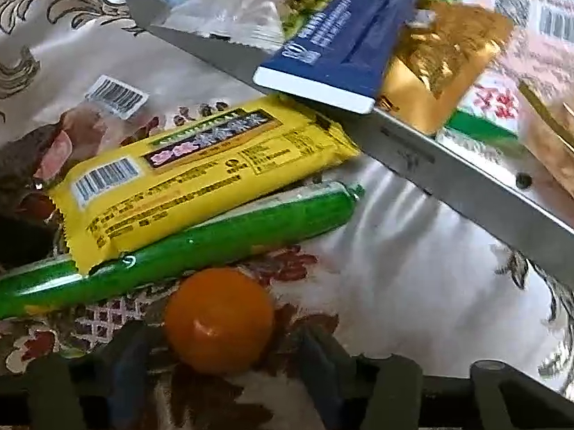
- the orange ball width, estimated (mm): 31
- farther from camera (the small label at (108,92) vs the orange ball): small label
